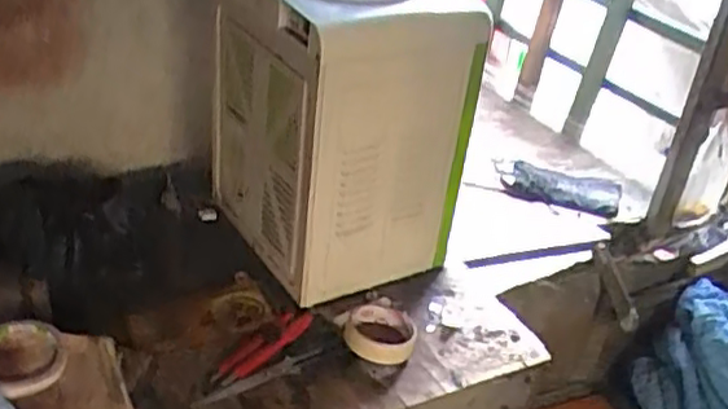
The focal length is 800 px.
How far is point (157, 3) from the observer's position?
1.104 metres

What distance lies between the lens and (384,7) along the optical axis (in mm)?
720

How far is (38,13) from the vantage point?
115.1 centimetres

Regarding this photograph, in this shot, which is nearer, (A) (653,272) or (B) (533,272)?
(B) (533,272)

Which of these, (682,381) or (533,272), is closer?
(533,272)

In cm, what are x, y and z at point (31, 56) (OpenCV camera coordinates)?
(-48.2, -21.5, 116.5)

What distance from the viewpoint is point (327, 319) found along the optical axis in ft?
3.002

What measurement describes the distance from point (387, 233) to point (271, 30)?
0.307m

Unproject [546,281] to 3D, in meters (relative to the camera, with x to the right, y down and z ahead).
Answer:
(0.383, 0.162, 1.690)

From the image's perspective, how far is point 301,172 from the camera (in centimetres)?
88.0

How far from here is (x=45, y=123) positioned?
1173 mm

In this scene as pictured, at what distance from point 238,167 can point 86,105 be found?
0.912 ft

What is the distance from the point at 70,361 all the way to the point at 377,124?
0.374 meters

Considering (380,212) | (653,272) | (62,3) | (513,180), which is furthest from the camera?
(653,272)

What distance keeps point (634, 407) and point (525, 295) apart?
1.417 ft

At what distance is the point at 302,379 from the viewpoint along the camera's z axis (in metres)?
0.851

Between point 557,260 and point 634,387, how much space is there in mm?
441

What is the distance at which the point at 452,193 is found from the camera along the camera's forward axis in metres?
0.982

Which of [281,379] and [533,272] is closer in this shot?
[281,379]

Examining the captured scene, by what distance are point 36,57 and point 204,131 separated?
0.284m

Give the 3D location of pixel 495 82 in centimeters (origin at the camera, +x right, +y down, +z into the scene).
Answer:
(27.4, -25.5, 168.1)

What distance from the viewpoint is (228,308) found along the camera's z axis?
36.23 inches

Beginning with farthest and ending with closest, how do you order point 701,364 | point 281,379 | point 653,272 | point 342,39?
1. point 653,272
2. point 701,364
3. point 281,379
4. point 342,39
